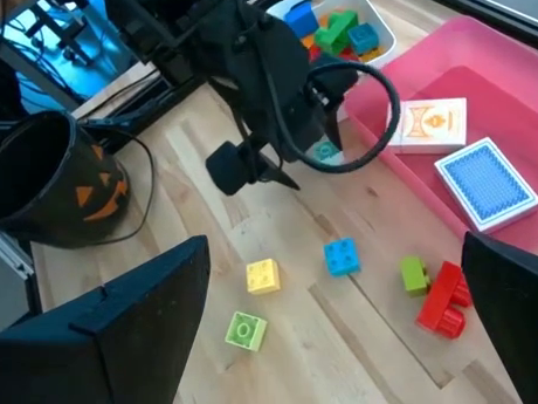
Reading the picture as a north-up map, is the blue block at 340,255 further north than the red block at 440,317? Yes.
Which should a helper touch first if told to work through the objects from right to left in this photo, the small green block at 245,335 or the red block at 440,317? The red block.
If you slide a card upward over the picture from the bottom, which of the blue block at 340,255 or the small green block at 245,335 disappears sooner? The small green block.
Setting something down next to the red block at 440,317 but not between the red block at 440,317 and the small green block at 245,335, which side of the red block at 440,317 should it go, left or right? Right.
